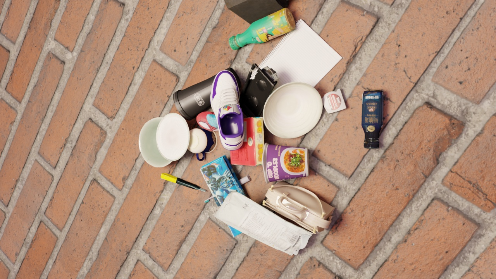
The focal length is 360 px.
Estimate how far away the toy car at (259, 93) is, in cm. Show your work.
Opposite edges: (268, 66), (246, 116)
Real span across the line of sight ~ 16.0 cm
Span in pixels = sqrt((268 - 246)**2 + (116 - 66)**2) = 55 px
Distance from the camera = focal length * real span / span in pixels = 360 * 16.0 / 55 = 104.7 cm
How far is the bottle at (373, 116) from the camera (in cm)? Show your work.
Opposite edges: (373, 90), (371, 148)
Real span across the line of sight ~ 15.9 cm
Span in pixels = sqrt((373 - 371)**2 + (148 - 90)**2) = 58 px
Distance from the camera = focal length * real span / span in pixels = 360 * 15.9 / 58 = 98.7 cm
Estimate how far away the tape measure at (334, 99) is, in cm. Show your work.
Opposite edges: (323, 105), (343, 98)
Real span across the line of sight ~ 6.2 cm
Span in pixels = sqrt((343 - 323)**2 + (105 - 98)**2) = 21 px
Distance from the camera = focal length * real span / span in pixels = 360 * 6.2 / 21 = 106.3 cm
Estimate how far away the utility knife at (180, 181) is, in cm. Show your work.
Opposite edges: (160, 174), (206, 190)
Real span across the line of sight ~ 16.6 cm
Span in pixels = sqrt((206 - 160)**2 + (190 - 174)**2) = 49 px
Distance from the camera = focal length * real span / span in pixels = 360 * 16.6 / 49 = 122.0 cm
